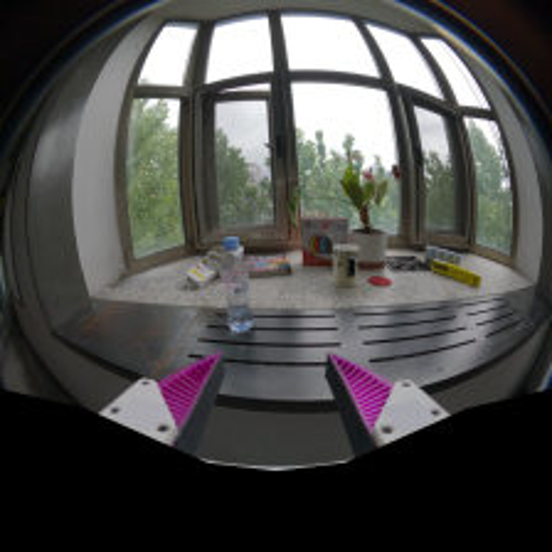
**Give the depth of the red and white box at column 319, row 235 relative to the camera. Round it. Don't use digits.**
ninety centimetres

